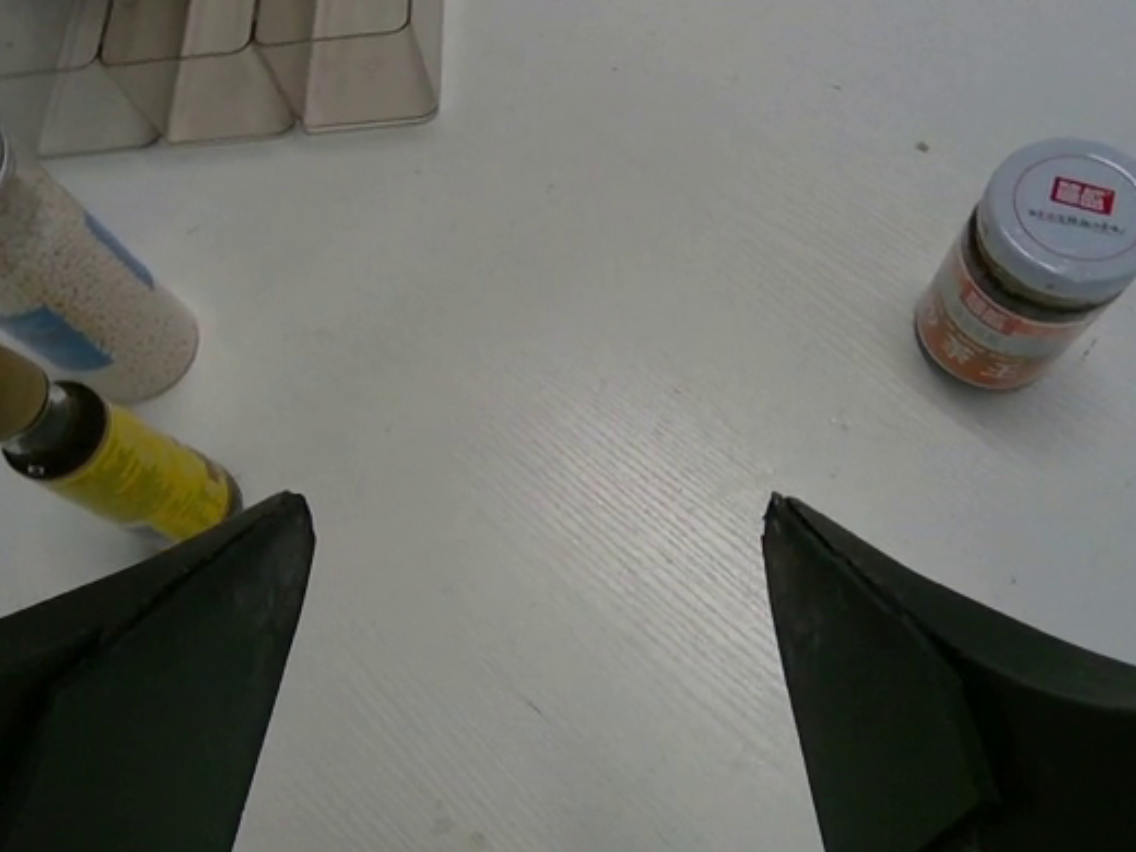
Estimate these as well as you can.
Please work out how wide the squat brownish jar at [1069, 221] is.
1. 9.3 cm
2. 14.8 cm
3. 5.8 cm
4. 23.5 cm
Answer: 3. 5.8 cm
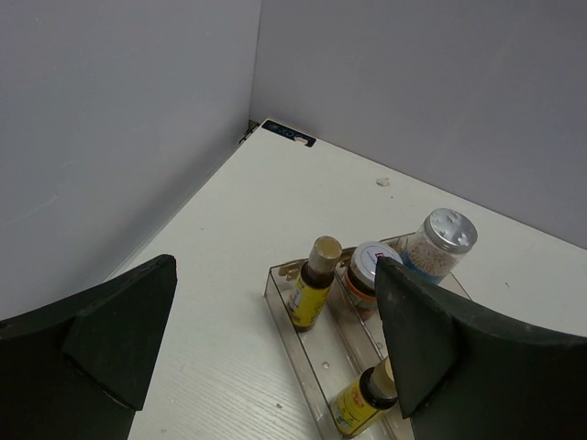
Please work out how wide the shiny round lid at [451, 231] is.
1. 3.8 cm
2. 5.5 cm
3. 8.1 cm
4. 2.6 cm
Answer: 2. 5.5 cm
